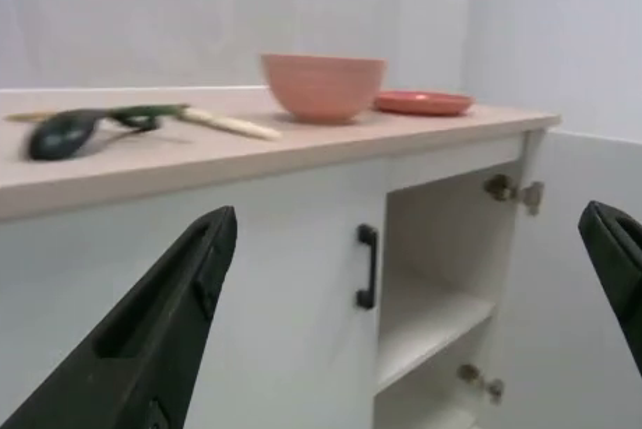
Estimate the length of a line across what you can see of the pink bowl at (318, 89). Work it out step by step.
Real span ≈ 12.0 cm
Edge pixels: (269, 87), (375, 92)
Span in the image = √((375 - 269)² + (92 - 87)²) = 106 px
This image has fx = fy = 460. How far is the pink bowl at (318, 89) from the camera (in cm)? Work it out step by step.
Depth = focal length · real span / span in the image = 460 · 12.0 / 106 = 52.1 cm
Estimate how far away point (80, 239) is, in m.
0.303
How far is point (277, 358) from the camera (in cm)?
47.2
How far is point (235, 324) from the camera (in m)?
0.420
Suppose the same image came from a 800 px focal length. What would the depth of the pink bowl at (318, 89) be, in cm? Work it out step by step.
Depth = focal length · real span / span in the image = 800 · 12.0 / 106 = 90.6 cm
